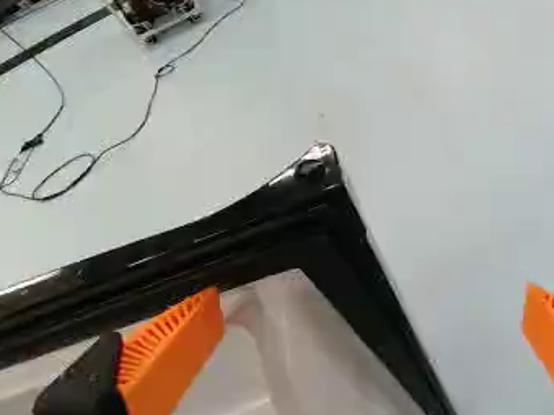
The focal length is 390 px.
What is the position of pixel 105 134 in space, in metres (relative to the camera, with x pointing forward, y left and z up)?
(2.248, 0.840, 0.375)

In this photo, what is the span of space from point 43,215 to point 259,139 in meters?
1.021

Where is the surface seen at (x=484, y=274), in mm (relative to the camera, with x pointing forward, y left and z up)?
(881, -517, -170)

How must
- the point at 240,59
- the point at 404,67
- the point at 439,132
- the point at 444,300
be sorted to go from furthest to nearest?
1. the point at 240,59
2. the point at 404,67
3. the point at 439,132
4. the point at 444,300

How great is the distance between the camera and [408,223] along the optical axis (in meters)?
1.075

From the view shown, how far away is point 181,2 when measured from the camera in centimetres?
276.3

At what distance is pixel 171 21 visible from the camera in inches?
109.48

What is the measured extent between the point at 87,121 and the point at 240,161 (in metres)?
1.226

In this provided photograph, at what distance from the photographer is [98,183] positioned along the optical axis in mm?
1962

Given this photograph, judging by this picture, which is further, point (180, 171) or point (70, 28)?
point (70, 28)

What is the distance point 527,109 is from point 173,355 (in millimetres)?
1355

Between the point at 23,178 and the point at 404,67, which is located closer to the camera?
the point at 404,67

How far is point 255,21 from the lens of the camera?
2.451m

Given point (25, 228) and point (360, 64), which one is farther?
point (25, 228)

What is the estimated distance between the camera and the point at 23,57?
3743 mm

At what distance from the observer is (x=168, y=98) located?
2235 millimetres

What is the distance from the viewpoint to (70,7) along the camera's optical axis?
4.322 meters

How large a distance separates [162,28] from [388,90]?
186.5cm

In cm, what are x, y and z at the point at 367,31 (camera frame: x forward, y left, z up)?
(185.0, -44.1, 86.7)

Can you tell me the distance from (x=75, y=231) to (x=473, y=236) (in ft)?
5.053

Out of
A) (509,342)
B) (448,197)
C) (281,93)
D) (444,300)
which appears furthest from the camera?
(281,93)

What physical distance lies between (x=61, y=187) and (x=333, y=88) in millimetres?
1335

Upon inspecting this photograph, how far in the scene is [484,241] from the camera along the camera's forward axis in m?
0.933
